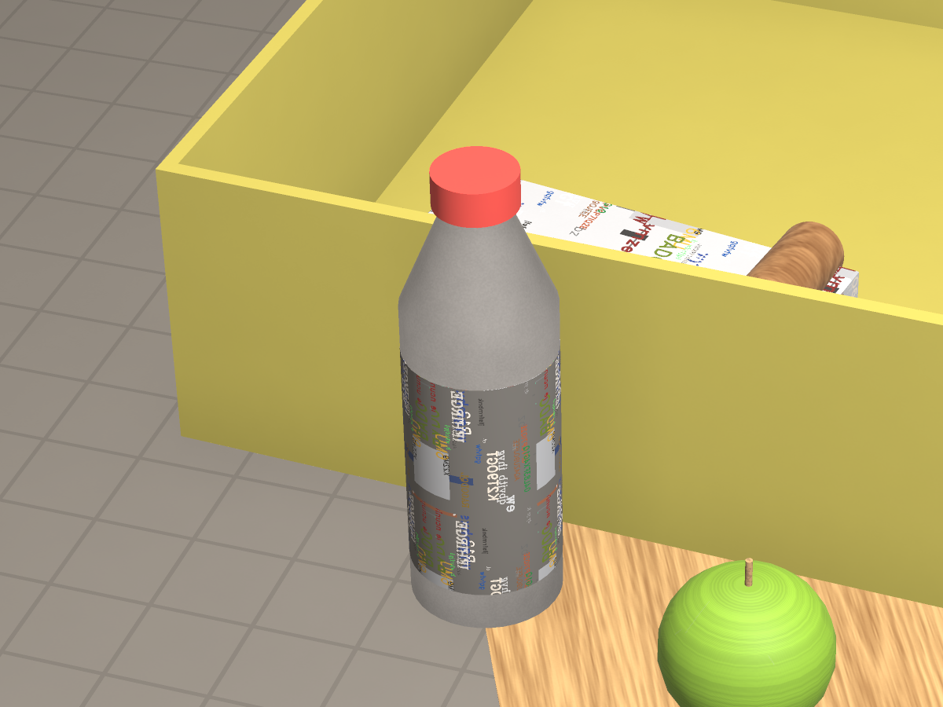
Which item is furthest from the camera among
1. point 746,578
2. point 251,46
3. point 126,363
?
point 251,46

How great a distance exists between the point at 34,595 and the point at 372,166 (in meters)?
0.28

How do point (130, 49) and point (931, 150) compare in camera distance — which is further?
point (130, 49)

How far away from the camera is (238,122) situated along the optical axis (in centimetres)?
123.0

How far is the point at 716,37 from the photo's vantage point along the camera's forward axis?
4.875ft

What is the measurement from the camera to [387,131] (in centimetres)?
137.6

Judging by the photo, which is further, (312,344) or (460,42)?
(460,42)

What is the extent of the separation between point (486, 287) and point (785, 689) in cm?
16.4

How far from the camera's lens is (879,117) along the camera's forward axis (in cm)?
142.5

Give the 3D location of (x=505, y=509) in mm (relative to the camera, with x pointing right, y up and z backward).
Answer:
(12, -53, -1126)

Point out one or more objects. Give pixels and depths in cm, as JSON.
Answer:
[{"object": "bottle", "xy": [482, 402], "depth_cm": 109.8}]

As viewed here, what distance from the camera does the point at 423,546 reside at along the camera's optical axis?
1147mm

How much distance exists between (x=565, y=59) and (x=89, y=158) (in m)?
0.22

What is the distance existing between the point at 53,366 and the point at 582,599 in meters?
0.25

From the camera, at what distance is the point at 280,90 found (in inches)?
49.66

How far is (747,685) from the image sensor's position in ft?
3.52

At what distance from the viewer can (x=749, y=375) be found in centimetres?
113.3

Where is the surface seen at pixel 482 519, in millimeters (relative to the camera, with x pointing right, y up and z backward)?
(4, -57, -1127)
